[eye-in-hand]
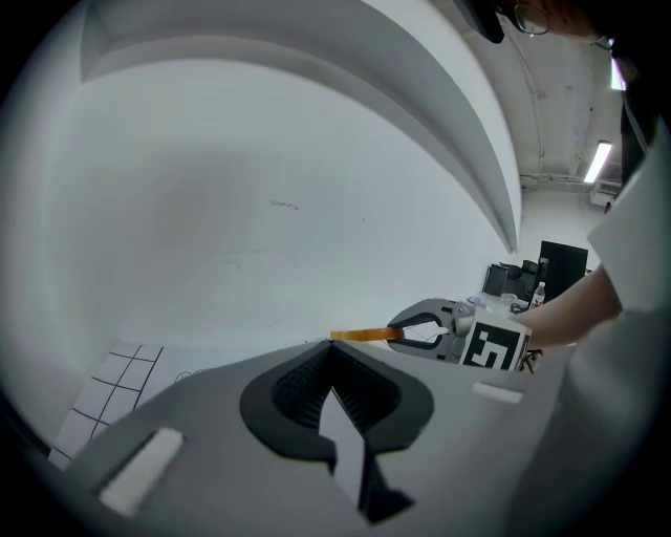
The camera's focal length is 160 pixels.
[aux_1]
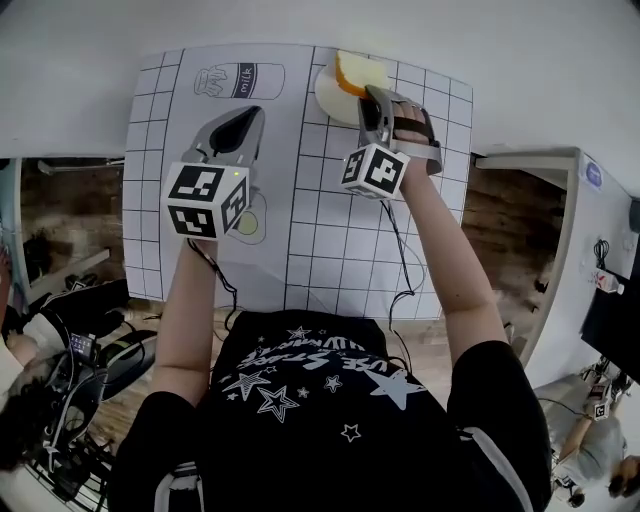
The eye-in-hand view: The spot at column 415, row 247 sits 45.7 cm from the camera.
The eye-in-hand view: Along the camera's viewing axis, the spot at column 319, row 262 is 31.7 cm out.
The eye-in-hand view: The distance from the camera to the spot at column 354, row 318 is 40.0 cm.
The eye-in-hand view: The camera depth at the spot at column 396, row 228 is 39.9 cm.
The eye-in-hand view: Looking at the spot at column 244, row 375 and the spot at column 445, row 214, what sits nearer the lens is the spot at column 244, row 375.
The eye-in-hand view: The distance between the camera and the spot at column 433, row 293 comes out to 58.7 cm.
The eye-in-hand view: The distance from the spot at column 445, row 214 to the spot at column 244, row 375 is 69.9 cm.
